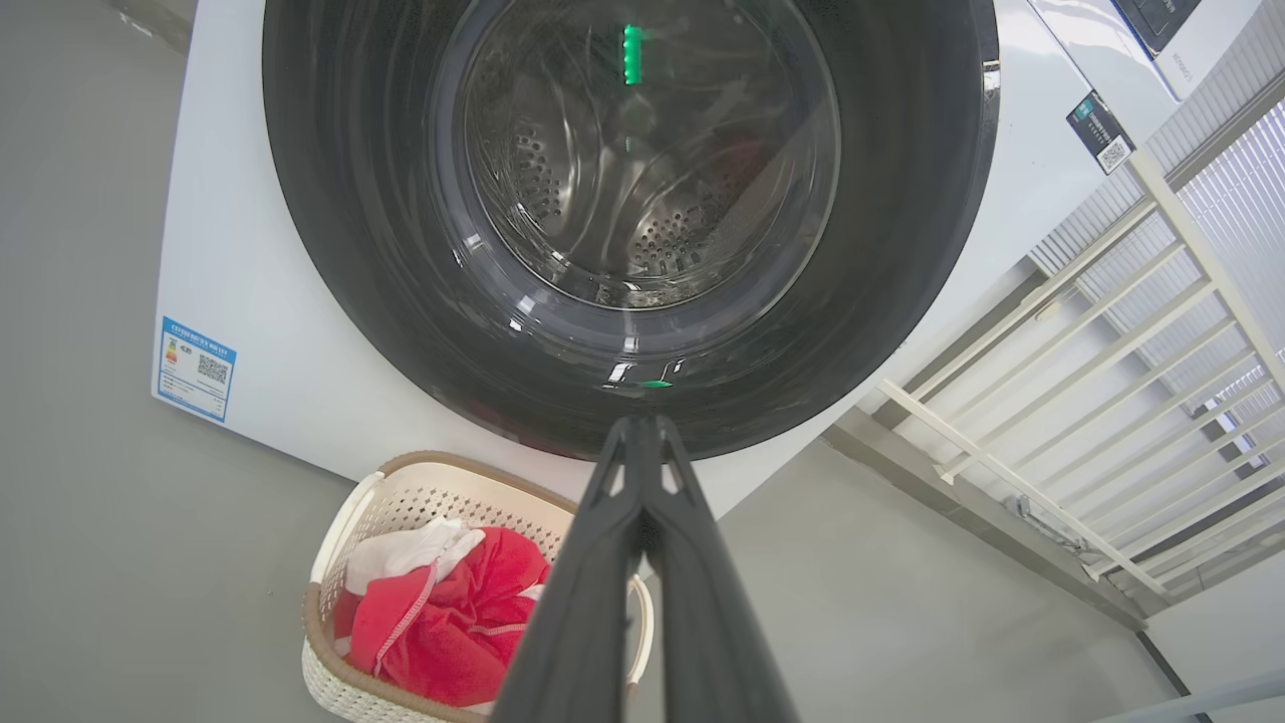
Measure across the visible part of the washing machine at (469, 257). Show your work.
Physical span ~ 70.6 cm
Endpoints: (162, 257), (1020, 257)
Apparent span = 1020 - 162 = 858 px
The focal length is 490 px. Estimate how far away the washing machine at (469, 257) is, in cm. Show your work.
Distance = focal length * physical span / apparent span = 490 * 70.6 / 858 = 40.3 cm
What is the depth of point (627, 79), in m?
0.35
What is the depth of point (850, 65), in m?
0.30
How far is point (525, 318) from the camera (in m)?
0.43
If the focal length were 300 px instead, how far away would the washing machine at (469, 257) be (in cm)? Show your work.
Distance = focal length * physical span / apparent span = 300 * 70.6 / 858 = 24.7 cm
